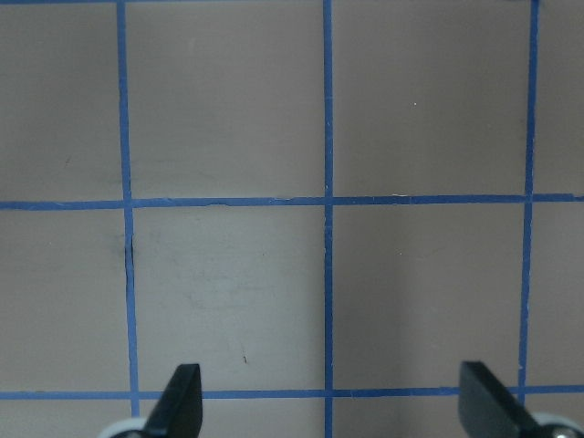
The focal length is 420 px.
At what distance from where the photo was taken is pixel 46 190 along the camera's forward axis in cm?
50.5

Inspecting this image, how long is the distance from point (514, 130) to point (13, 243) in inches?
24.32

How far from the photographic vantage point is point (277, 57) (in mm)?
497

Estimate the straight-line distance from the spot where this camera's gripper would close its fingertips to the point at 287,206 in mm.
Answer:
356

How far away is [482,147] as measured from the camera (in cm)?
50.6

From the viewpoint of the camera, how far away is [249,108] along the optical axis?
0.501 metres

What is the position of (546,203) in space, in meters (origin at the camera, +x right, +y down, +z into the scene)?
(0.303, -0.018, 0.510)

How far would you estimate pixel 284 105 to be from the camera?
50.1 centimetres

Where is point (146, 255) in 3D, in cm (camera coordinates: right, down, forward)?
(-18.1, 4.5, 51.1)

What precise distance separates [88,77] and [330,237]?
344mm

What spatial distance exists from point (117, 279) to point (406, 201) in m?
0.363

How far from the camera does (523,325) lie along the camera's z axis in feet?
1.707

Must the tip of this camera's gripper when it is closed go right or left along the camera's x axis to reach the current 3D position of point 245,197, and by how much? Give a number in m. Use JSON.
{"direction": "left", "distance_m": 0.073}

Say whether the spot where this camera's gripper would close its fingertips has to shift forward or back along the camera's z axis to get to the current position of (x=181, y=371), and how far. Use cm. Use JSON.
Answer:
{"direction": "back", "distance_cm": 2.2}

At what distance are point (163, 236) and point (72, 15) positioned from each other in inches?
10.98

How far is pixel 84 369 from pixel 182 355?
123 mm

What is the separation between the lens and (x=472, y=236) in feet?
1.682

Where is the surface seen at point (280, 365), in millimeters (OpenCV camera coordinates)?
(-19, 182, 521)

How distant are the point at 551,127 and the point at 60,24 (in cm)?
59.4

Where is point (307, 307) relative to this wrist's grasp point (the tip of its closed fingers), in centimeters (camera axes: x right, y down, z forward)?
(0.3, 5.2, 35.6)

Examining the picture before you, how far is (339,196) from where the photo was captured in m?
0.508

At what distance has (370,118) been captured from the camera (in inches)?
19.77
